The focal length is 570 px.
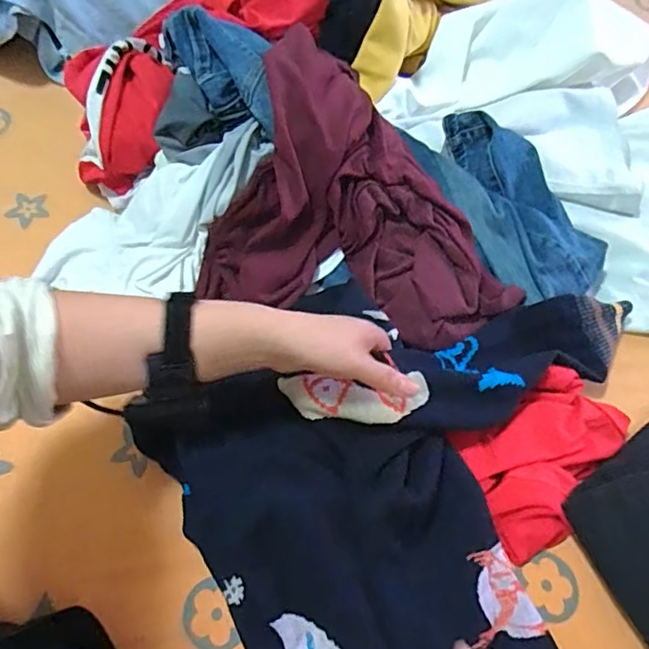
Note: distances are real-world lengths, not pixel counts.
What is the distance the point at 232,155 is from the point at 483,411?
350 mm

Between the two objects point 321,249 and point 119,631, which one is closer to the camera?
point 119,631

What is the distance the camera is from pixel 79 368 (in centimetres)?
39.6

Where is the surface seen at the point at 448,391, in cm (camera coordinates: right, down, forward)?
(11.2, 6.0, 51.2)

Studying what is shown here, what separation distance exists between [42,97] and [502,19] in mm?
629

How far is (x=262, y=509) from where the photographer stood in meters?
0.48

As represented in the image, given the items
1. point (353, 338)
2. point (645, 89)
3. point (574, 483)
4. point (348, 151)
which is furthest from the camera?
point (645, 89)

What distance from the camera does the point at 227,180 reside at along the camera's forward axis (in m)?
0.59

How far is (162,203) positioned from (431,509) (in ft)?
1.36

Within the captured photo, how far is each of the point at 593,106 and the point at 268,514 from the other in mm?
677

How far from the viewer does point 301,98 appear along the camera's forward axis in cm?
56.7

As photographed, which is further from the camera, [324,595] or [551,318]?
[551,318]

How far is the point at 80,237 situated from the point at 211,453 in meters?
0.31

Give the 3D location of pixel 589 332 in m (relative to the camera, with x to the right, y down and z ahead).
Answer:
(0.278, 0.008, 0.594)

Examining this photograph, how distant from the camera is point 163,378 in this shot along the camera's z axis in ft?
1.38

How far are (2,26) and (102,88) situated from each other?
223mm

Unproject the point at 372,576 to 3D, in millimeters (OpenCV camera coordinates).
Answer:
(40, 210, 471)

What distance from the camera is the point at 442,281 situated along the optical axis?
1.965 feet

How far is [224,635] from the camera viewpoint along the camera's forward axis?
48.2cm

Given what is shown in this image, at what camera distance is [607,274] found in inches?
26.41

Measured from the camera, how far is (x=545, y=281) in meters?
0.60

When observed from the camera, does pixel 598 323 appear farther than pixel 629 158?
No

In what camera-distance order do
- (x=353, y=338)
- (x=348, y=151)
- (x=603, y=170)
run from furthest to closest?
(x=603, y=170) > (x=348, y=151) > (x=353, y=338)
